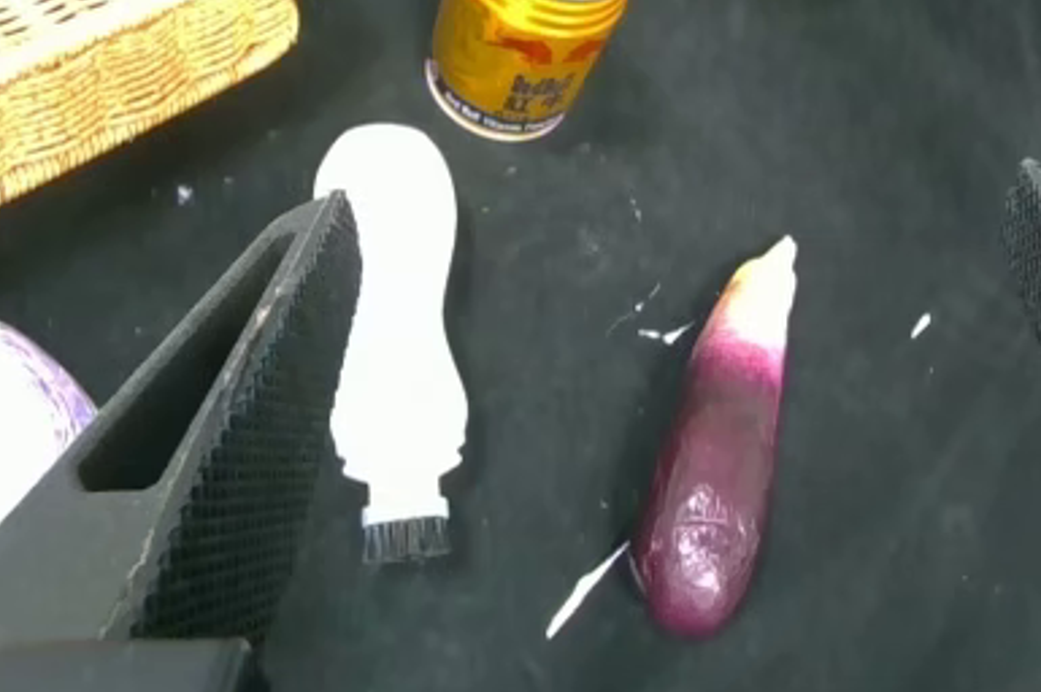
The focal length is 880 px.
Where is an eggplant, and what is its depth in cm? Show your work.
Location: (701, 525)
Endpoints: (676, 419), (775, 449)
Size in the image = √((775 − 676)² + (449 − 419)²) = 103 px
Actual size ≈ 3.5 cm
Depth = focal length × actual size / size in the image = 880 × 3.5 / 103 = 29.9 cm
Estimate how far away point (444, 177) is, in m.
0.318
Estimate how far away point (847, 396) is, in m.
0.366
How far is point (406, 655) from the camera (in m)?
0.264
